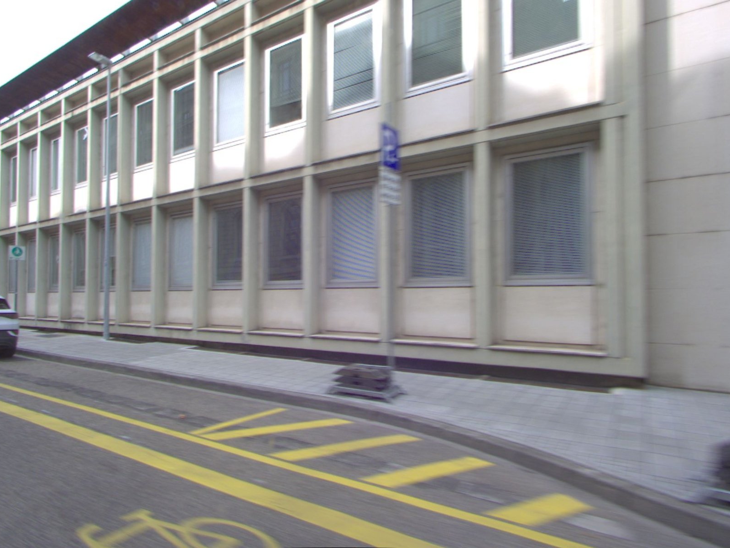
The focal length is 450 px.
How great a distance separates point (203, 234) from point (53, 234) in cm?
942

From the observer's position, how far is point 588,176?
7.49 m

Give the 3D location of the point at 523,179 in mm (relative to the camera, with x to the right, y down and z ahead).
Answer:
(3289, -1892, 9641)

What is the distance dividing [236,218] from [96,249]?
5889 millimetres

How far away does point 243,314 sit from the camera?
36.5 ft

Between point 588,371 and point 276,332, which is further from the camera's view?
point 276,332

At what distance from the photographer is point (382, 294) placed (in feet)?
29.4

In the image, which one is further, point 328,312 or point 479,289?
point 328,312

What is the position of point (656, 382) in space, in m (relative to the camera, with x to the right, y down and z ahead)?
(4.41, 1.58, 7.06)

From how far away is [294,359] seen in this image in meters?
9.73

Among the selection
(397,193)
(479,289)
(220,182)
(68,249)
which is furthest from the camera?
(68,249)

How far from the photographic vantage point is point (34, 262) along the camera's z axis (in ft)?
59.9

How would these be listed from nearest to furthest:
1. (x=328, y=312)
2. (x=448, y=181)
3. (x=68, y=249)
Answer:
1. (x=448, y=181)
2. (x=328, y=312)
3. (x=68, y=249)

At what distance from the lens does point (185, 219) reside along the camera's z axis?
42.2ft

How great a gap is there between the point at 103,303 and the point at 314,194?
9722 millimetres

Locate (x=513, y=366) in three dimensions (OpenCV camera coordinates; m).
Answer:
(2.47, 1.49, 7.62)

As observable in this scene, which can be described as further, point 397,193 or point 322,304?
point 322,304

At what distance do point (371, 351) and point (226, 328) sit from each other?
4.60 metres

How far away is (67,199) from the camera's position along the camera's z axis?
53.1ft

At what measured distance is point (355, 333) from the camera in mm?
9625

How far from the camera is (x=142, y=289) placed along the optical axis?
45.2 ft

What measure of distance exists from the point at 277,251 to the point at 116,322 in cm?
647

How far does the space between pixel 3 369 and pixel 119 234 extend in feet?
19.6
